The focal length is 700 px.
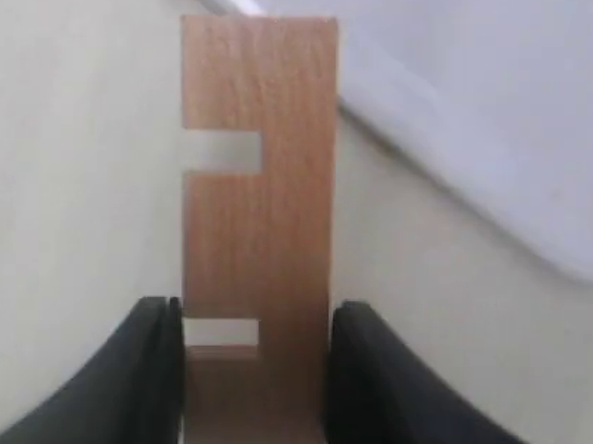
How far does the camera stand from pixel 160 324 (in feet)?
0.34

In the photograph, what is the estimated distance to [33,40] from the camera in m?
0.18

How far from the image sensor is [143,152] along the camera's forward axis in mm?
186

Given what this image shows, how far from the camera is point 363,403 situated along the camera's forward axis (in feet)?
0.30

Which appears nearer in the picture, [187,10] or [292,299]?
[292,299]

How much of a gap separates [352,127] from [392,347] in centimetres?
9.7

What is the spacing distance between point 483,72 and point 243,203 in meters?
0.10

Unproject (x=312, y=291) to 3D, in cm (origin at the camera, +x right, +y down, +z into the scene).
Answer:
(0.3, 1.2, 11.9)

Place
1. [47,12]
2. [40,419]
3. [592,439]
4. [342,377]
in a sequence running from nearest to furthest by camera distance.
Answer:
1. [40,419]
2. [342,377]
3. [47,12]
4. [592,439]

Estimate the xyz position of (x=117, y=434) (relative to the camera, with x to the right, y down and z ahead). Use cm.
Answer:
(-1.9, 2.2, 7.4)

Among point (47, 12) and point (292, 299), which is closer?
point (292, 299)

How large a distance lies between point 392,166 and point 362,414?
105 mm

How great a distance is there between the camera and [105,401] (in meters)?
0.08

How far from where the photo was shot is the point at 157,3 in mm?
179

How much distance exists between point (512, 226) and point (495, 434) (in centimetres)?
11.8

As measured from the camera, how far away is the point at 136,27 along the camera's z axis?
18.0 cm

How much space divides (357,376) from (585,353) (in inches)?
4.99

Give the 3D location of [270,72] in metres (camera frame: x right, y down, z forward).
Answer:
(-0.004, -0.024, 0.113)

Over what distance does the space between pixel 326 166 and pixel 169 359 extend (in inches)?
1.59

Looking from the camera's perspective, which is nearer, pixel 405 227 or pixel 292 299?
pixel 292 299

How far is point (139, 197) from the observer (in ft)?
0.62

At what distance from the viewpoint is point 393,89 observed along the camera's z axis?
0.18 metres

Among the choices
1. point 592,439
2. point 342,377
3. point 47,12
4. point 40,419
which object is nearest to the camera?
point 40,419
